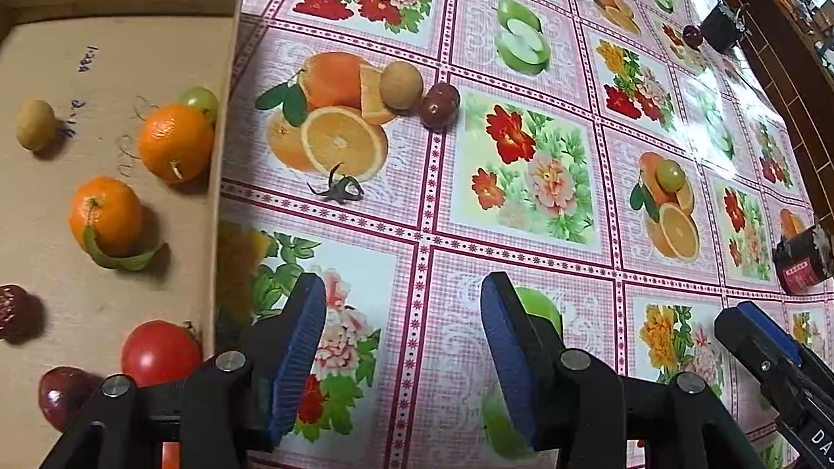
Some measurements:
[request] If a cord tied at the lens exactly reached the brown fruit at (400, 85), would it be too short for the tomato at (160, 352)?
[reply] No.
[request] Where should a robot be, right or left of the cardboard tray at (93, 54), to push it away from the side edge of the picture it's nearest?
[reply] Left.
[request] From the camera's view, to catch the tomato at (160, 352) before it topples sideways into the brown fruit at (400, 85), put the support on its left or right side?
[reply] Right.
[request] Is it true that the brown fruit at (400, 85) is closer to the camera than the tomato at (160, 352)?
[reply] No.
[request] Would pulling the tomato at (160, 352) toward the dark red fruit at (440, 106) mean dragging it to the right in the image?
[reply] Yes.
